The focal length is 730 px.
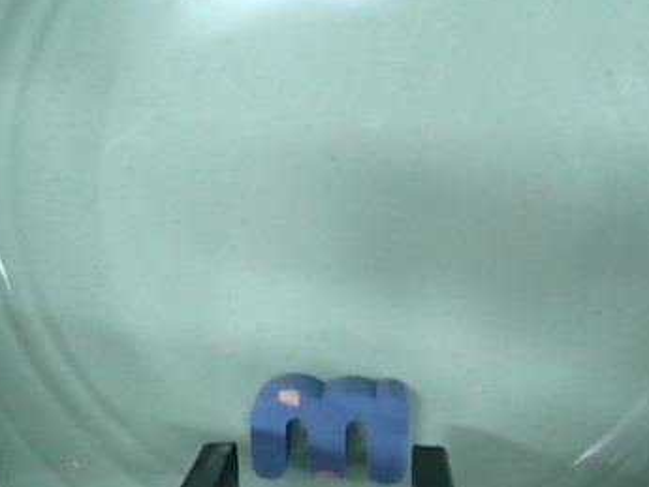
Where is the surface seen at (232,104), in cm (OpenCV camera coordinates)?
(-2.0, -3.0, 16.0)

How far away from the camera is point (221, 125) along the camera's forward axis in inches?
6.37

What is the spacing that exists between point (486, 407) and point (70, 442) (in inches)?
3.87

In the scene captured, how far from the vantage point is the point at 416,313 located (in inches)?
6.52

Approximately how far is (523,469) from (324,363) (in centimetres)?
5.3

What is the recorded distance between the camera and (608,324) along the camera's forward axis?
16.0cm

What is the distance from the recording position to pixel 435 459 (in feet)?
0.497

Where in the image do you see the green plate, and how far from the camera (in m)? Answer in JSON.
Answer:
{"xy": [362, 115], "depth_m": 0.157}

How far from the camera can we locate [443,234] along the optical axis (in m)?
0.161

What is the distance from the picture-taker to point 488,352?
0.166m

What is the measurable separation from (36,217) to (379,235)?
0.078 meters

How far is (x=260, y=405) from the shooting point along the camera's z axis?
16.9cm

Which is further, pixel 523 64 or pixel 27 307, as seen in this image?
pixel 27 307

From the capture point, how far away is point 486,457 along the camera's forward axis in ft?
0.560

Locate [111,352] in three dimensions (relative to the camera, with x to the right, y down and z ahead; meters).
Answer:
(-0.050, 0.026, 0.177)

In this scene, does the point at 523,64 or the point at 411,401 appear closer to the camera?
the point at 523,64

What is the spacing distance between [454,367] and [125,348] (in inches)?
3.07
